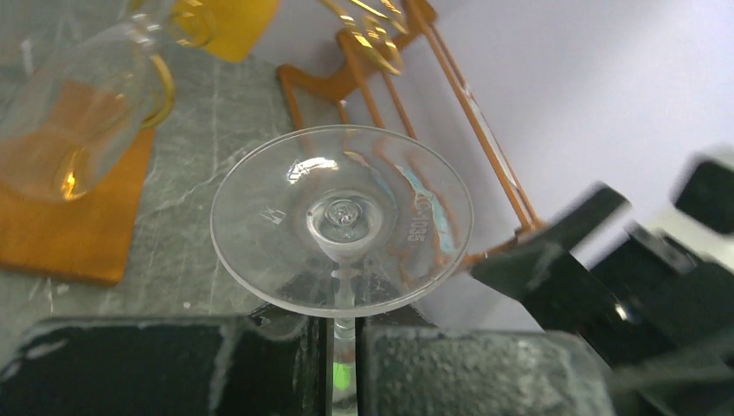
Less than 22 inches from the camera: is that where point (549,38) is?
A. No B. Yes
A
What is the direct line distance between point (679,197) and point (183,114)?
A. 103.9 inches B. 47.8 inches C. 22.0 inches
C
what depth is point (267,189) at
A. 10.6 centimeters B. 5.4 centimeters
A
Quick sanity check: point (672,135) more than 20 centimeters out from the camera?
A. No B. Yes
B
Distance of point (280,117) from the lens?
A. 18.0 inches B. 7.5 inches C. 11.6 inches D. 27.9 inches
D
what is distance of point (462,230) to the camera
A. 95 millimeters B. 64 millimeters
A
